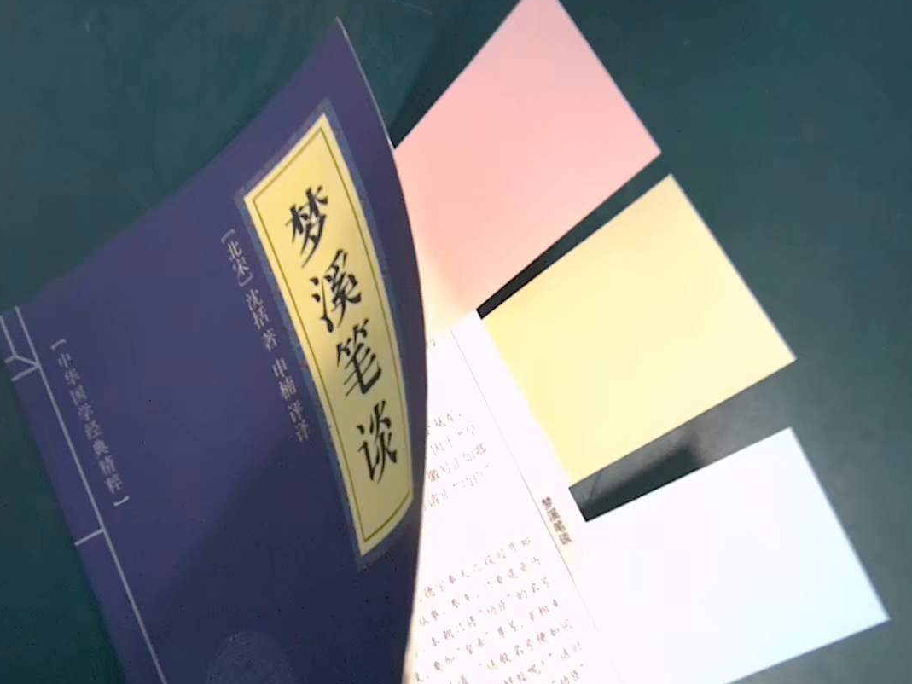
**Question:** For the yellow sticky note at <636, 333>, is its width over 0.096m?
**Answer:** no

